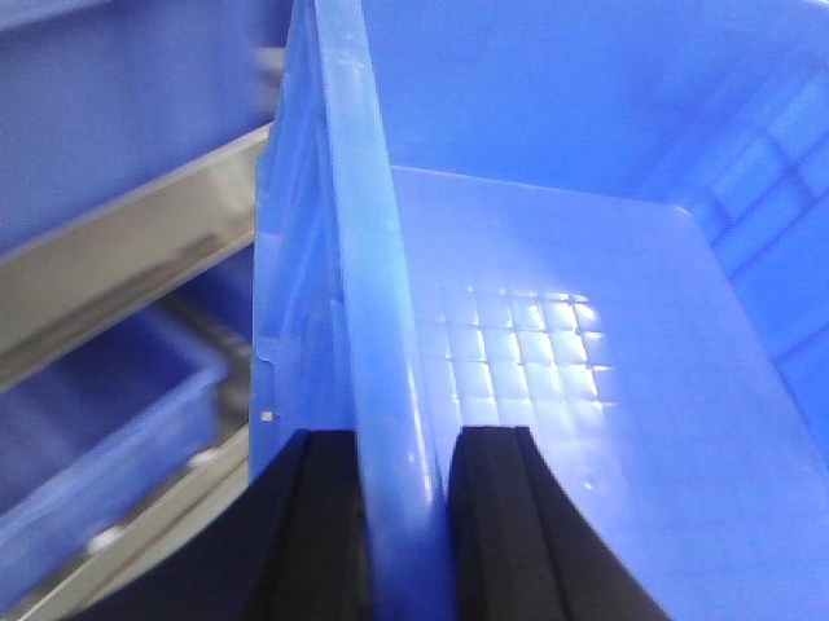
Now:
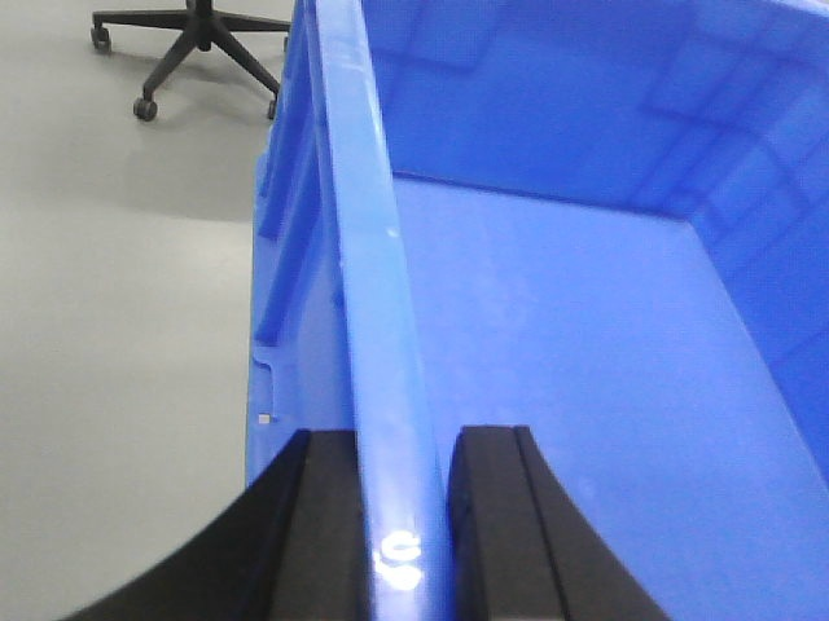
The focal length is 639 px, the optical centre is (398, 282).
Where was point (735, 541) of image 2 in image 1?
[738, 541]
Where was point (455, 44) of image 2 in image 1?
[457, 41]
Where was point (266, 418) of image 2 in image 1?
[268, 415]
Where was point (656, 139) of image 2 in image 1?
[659, 136]
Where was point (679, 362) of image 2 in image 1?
[682, 361]
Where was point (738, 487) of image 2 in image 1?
[742, 486]
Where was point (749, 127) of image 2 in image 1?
[753, 124]
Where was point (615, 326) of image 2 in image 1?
[618, 325]
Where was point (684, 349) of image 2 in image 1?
[687, 348]
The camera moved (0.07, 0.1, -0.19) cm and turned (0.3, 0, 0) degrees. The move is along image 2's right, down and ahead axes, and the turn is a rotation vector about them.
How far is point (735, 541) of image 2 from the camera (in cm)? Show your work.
In image 1: (738, 541)
Lens distortion: small
With the camera's turn undone = (738, 541) rotated by (-0.3, 0, 0) degrees = (739, 545)
Shift in x = 739 − 735 = 4 px, too small to triangulate
Estimated depth ≈ 32.4 cm
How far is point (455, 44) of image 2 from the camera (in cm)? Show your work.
In image 1: (457, 41)
Lens distortion: small
With the camera's turn undone = (457, 41) rotated by (-0.3, 0, 0) degrees = (457, 45)
Shift in x = 457 − 455 = 2 px, too small to triangulate
Estimated depth ≈ 31.5 cm
